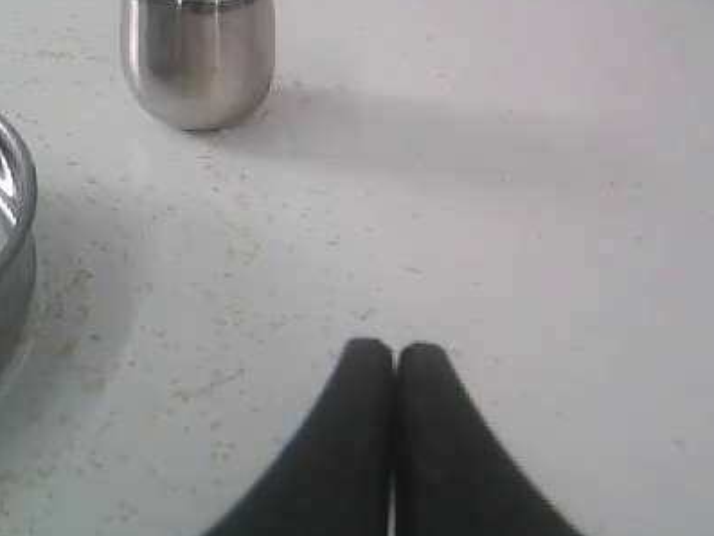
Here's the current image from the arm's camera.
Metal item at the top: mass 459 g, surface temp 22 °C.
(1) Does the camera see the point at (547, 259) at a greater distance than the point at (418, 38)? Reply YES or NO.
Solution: NO
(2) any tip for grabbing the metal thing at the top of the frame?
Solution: Grip gently, smooth metal may slip
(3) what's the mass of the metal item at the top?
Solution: The metal item at the top has a mass of 459 g.
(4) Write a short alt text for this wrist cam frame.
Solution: Dark gripper fingers over a pale, speckled surface with shiny metal items at the upper left and left edge.
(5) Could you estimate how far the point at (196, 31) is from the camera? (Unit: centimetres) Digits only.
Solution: 40.4
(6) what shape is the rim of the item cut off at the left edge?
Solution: Curved, looks round
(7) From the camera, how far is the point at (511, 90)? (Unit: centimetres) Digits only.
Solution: 50.7
